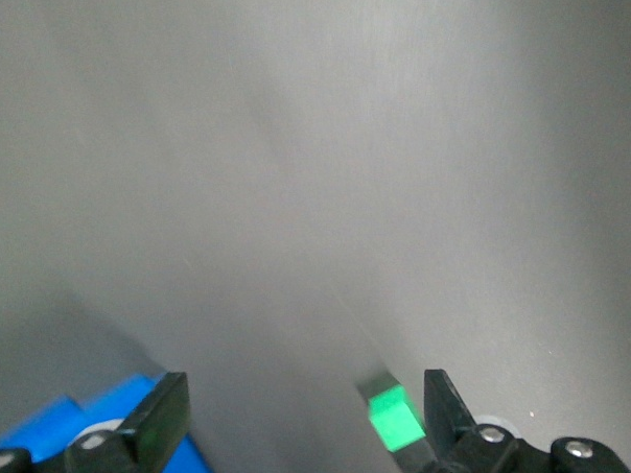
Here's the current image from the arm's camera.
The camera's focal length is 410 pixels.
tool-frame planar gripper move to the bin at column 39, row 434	20.7 centimetres to the left and 9.0 centimetres down
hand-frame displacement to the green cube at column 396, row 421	6.3 centimetres to the right, 10.1 centimetres down and 16.6 centimetres forward
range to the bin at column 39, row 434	29.7 centimetres
